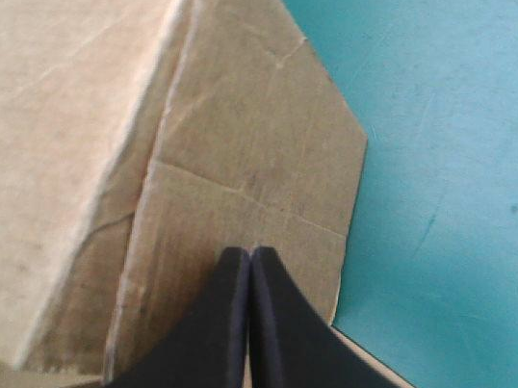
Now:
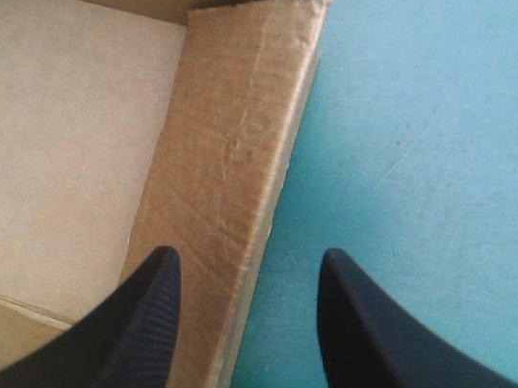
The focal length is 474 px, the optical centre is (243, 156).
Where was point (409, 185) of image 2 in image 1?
[383, 73]
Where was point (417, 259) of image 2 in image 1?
[394, 135]
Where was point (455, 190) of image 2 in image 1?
[425, 70]
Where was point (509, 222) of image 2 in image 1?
[478, 91]
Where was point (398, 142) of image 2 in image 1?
[371, 40]
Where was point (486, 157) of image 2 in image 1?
[451, 38]
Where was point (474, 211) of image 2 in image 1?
[443, 86]
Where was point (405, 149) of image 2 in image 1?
[378, 44]
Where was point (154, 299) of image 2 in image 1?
on the gripper
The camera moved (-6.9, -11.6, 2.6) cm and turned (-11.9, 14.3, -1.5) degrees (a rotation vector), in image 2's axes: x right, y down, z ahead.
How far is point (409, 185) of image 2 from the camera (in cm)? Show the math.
Same point in image 1: (383, 73)
Lens distortion: small
Corrected for the turn = (383, 73) rotated by (11.9, -14.3, 1.5) degrees = (268, -26)
Disparity in y = -26 − 185 = -211 px
Pixels from centre = -26 − 156 = -182 px
Depth = (focal length × move down − pixels from centre × move ahead) / disparity = (474 × (-11.6) − (-182) × 2.6) / (-211) = (-5498.4 − (-473.2)) / (-211) = -5025.2 / (-211) = 23.8 cm
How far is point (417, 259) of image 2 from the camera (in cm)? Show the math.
Same point in image 1: (394, 135)
Lens distortion: small
Corrected for the turn = (394, 135) rotated by (11.9, -14.3, 1.5) degrees = (275, 39)
Disparity in y = 39 − 259 = -220 px
Pixels from centre = 39 − 156 = -117 px
Depth = (focal length × move down − pixels from centre × move ahead) / disparity = (474 × (-11.6) − (-117) × 2.6) / (-220) = (-5498.4 − (-304.2)) / (-220) = -5194.2 / (-220) = 23.6 cm
